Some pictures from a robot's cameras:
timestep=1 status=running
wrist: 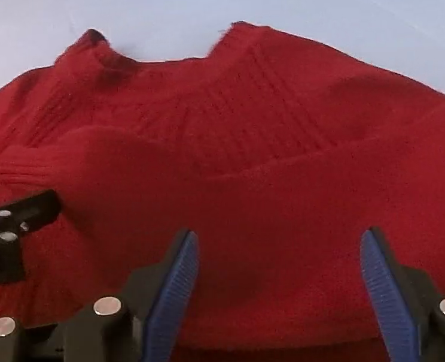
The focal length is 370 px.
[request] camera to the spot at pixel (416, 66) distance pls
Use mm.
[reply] 249 mm
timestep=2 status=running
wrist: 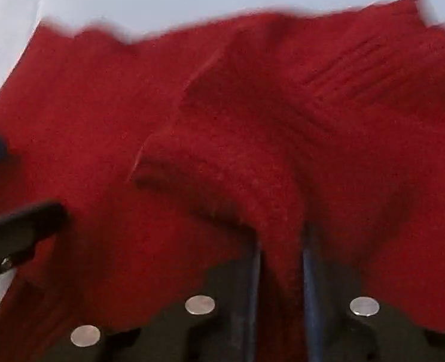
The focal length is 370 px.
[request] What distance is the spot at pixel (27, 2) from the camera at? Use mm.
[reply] 294 mm
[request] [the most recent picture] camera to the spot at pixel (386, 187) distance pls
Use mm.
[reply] 140 mm
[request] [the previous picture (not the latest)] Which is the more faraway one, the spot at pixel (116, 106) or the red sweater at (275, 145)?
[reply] the spot at pixel (116, 106)
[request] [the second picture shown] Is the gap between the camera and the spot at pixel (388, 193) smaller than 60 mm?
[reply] no
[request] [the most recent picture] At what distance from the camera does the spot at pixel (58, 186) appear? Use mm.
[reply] 166 mm
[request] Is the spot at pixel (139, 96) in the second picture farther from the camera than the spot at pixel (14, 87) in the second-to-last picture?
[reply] no
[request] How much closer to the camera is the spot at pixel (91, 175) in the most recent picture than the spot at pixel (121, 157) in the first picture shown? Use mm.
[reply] 27 mm
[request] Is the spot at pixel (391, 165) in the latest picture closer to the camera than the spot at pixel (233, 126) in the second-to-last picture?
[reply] yes
